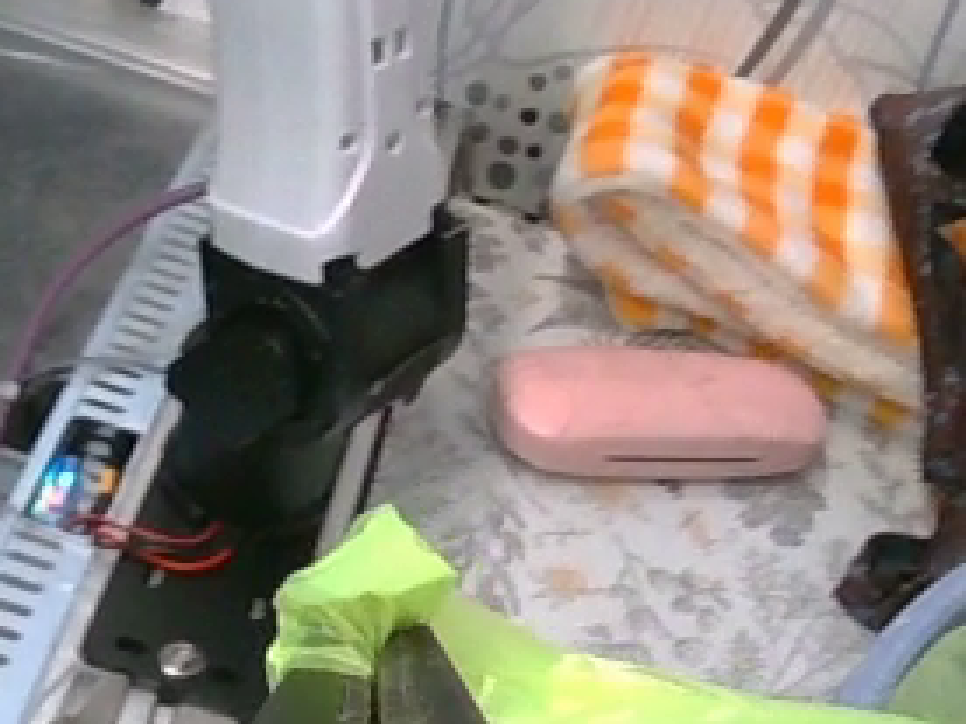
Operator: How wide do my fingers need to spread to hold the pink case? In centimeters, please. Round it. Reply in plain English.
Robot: Best guess: 6 cm.
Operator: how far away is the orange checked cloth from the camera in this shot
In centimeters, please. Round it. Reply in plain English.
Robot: Roughly 64 cm.
